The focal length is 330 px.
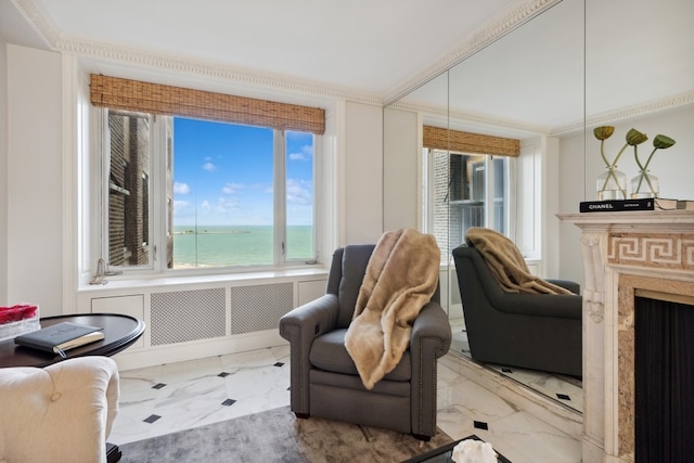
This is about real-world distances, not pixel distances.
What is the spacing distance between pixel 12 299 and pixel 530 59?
12.6 ft

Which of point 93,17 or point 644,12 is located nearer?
point 644,12

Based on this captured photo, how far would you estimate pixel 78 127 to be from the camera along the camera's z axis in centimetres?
243

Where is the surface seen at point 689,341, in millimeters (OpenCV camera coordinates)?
(1341, 429, 1300)

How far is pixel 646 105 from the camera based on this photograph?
1.47 meters

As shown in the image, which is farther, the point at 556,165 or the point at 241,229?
the point at 241,229

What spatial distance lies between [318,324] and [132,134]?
246 centimetres

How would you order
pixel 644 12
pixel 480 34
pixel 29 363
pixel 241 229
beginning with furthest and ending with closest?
pixel 241 229 > pixel 480 34 > pixel 644 12 > pixel 29 363

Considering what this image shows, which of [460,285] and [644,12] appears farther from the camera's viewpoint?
[460,285]

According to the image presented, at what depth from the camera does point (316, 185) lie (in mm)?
3572

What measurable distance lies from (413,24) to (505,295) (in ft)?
6.37

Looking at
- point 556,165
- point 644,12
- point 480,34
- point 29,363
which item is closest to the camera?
point 29,363

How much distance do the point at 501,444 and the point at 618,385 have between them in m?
0.64

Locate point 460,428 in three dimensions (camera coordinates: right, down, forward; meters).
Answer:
(0.63, 1.10, 1.85)

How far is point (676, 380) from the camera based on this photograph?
1.34 metres

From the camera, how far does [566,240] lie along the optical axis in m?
1.86

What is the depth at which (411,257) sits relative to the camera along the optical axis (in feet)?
7.36

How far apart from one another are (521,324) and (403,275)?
0.86m

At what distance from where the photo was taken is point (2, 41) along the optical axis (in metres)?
2.19

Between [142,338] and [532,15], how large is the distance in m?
3.51

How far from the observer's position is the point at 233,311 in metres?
2.92

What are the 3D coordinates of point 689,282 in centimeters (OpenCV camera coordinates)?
(128, 19, 124)

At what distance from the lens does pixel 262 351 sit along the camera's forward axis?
2.96m
